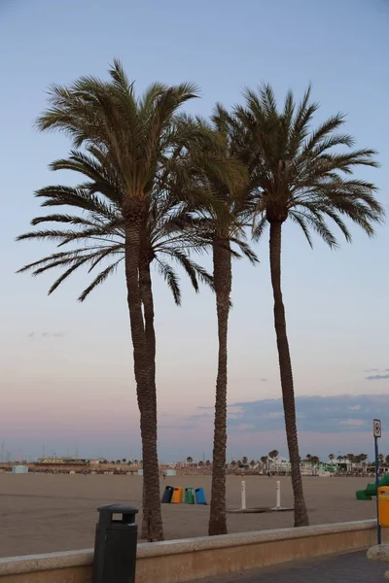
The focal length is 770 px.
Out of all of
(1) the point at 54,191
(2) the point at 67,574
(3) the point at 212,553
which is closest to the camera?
(2) the point at 67,574

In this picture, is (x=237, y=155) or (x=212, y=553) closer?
(x=212, y=553)

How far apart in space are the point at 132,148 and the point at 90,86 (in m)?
1.75

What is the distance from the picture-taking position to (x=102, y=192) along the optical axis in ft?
70.4

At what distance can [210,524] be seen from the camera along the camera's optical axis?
826 inches

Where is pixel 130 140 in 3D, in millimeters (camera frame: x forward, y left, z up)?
(18922, 1570, 3728)

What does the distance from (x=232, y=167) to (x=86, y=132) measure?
3805 millimetres

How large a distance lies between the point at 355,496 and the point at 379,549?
110 ft

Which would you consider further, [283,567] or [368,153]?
[368,153]

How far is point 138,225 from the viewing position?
1941cm

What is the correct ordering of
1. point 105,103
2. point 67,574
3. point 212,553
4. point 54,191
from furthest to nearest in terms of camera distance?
point 54,191
point 105,103
point 212,553
point 67,574

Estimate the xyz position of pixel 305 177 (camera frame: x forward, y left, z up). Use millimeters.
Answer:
(23297, -3379, 3468)

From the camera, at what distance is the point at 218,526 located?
20.9 m

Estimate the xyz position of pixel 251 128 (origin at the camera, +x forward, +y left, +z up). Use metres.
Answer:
(23.48, -1.74, 4.98)

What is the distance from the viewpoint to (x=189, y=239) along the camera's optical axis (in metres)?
23.1

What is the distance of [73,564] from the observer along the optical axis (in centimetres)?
1005

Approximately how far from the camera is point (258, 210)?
2264 cm

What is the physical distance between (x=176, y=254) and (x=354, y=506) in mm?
17893

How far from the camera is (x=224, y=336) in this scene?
22422 millimetres

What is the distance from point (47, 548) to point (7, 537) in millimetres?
3142

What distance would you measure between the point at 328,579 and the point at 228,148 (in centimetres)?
1367

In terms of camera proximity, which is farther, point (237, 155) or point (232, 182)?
point (237, 155)

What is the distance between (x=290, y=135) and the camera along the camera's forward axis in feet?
77.7
